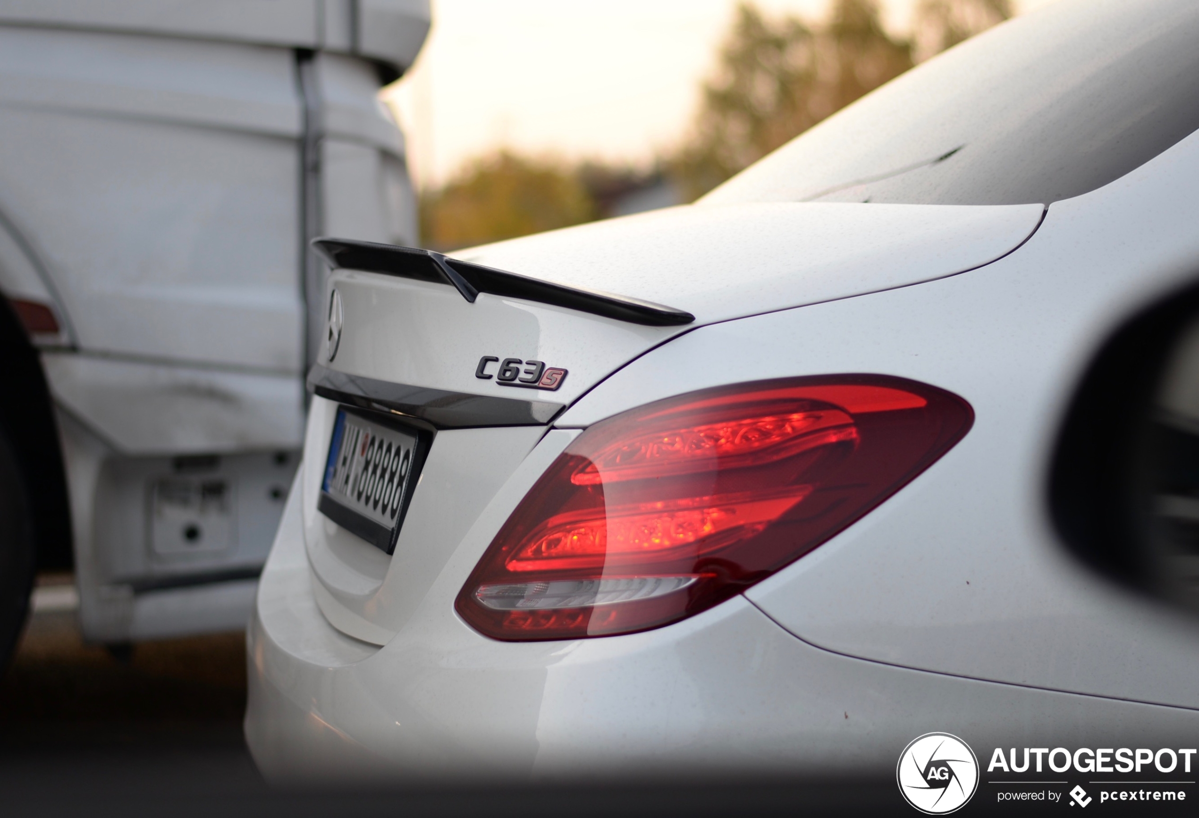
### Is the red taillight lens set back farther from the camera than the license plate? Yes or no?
No.

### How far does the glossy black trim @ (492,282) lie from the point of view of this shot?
About 5.0 ft.

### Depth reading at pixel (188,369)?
It's about 8.3 ft away.

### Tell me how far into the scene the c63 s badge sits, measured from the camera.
4.8 ft.

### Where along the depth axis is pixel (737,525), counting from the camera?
Looks like 4.6 ft.

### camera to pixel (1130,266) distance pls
Roughly 4.7 ft from the viewpoint.

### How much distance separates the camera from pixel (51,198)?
That's 8.0 ft.

